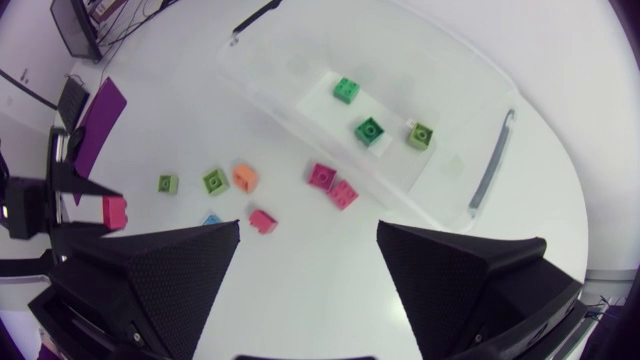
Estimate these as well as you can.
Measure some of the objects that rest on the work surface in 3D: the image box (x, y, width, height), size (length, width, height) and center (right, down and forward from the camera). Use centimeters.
1. orange toy block: [233, 164, 24, 29], [3.8, 3.4, 3.5], [-10.8, 0.0, 32.4] cm

